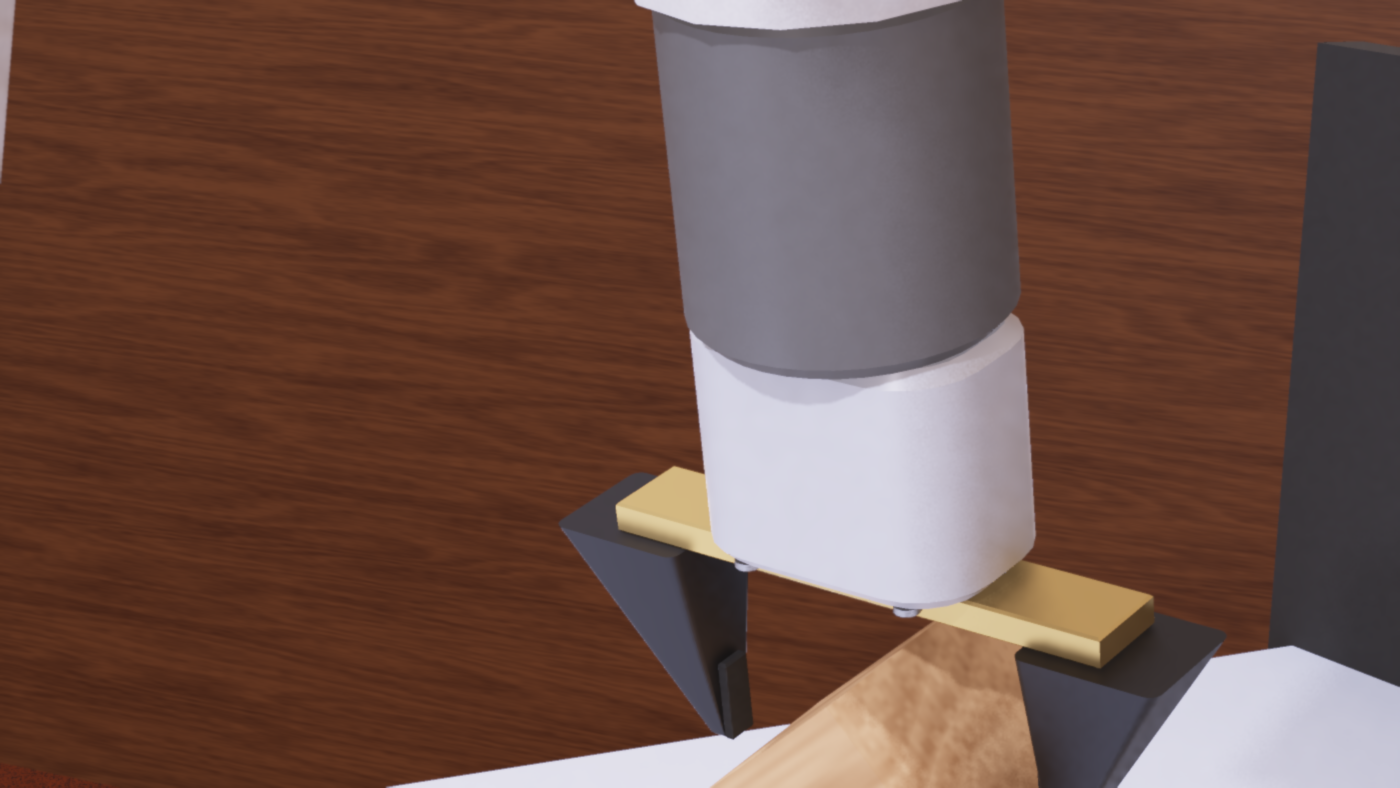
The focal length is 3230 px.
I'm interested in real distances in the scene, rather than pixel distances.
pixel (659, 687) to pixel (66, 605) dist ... 73 cm
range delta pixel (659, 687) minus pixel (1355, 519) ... 224 cm
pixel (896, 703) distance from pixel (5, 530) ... 318 cm
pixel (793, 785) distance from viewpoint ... 57 cm
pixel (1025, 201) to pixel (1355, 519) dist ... 200 cm
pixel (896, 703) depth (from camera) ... 56 cm
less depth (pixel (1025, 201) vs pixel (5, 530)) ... pixel (1025, 201)
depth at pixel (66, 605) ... 362 cm
